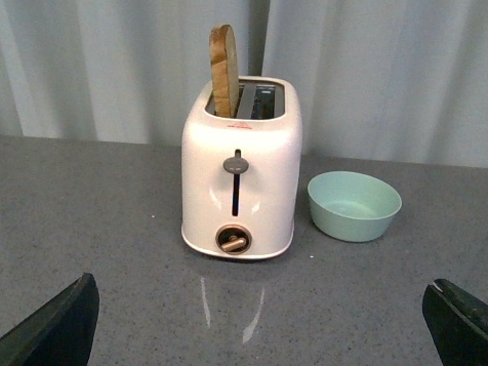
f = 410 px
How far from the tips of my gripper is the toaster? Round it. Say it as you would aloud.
Twenty-nine centimetres.
